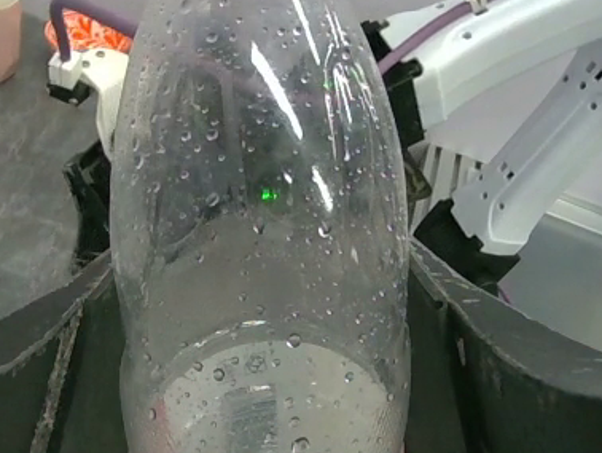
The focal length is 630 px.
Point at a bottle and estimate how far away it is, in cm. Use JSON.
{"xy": [258, 227], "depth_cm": 8.9}
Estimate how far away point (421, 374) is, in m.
0.117
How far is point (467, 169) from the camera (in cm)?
87.1
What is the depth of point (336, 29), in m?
0.094
